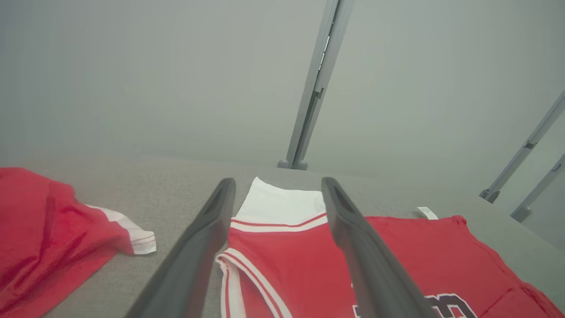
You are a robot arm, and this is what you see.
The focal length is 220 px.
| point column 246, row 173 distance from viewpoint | 0.409 metres |
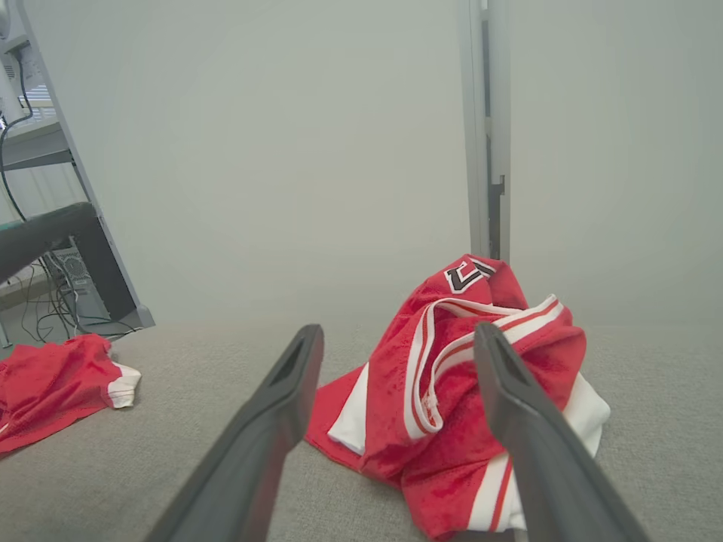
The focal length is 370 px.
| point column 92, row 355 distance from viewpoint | 0.433 metres |
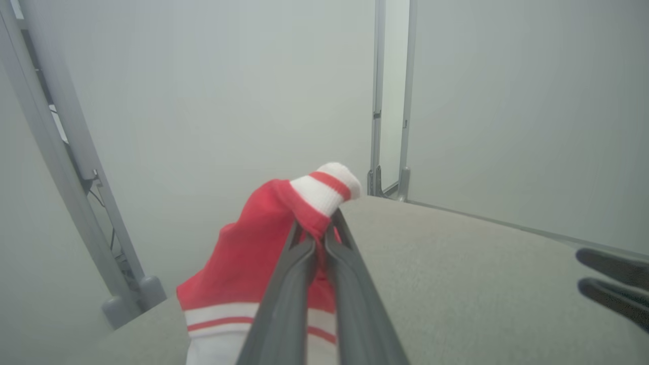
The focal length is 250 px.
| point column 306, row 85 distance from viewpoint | 0.769 metres |
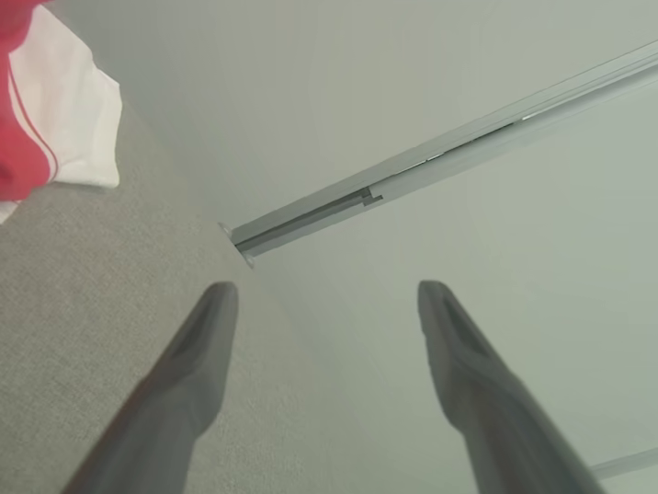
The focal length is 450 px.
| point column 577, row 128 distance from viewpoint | 0.709 metres |
